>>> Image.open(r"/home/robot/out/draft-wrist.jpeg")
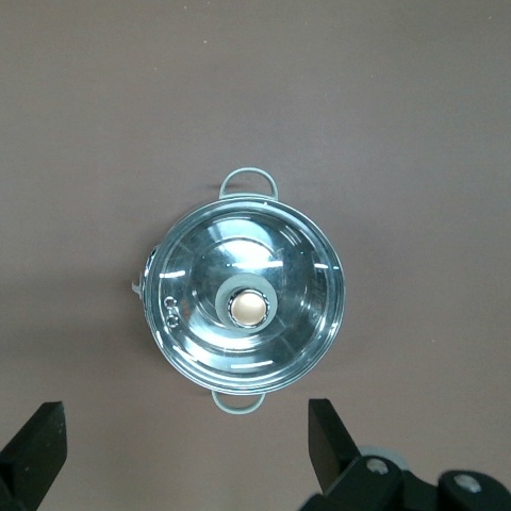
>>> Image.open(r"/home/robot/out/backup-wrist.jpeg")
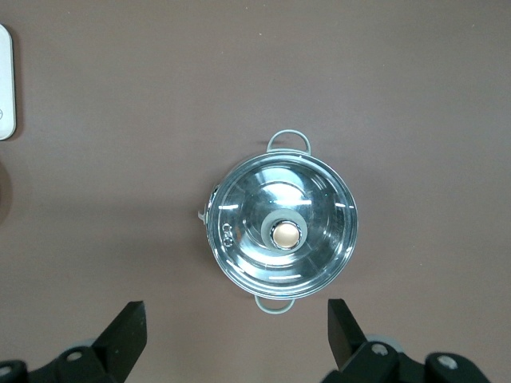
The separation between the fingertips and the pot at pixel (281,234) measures 29 cm.
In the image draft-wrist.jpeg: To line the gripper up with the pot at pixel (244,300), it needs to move 5 cm right.
